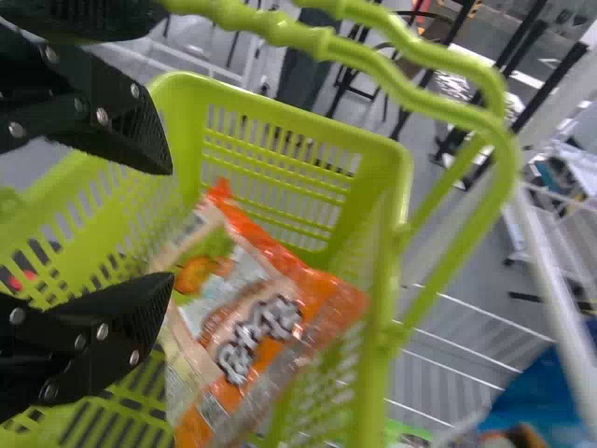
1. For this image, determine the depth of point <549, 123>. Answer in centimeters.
27.0 cm.
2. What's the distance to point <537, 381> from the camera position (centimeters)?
33.0 cm.
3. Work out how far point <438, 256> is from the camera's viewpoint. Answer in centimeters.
37.1 cm.
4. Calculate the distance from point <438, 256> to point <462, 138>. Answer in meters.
2.412 m.
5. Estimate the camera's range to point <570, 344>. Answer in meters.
0.177 m.
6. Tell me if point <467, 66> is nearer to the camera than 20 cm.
Yes.
